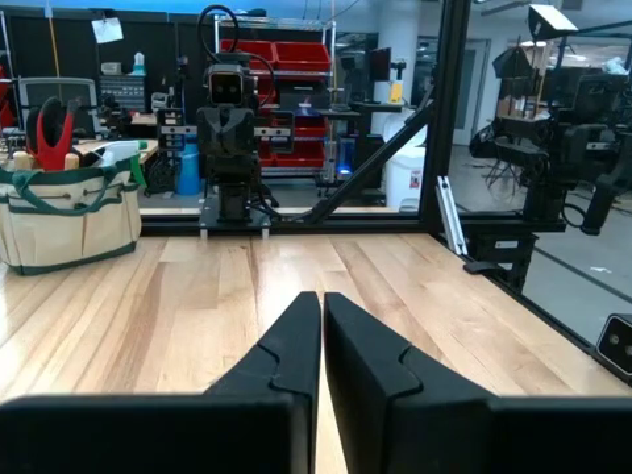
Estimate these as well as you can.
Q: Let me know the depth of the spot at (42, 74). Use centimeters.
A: Looks like 421.3 cm.
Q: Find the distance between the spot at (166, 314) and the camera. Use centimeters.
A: Roughly 47.9 cm from the viewpoint.
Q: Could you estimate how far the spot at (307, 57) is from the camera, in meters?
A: The spot at (307, 57) sits about 4.377 m away.
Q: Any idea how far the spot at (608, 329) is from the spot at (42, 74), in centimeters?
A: Around 522.6 cm.
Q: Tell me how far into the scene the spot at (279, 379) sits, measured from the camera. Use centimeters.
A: About 6.2 cm from the camera.
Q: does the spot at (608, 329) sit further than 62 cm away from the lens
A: No
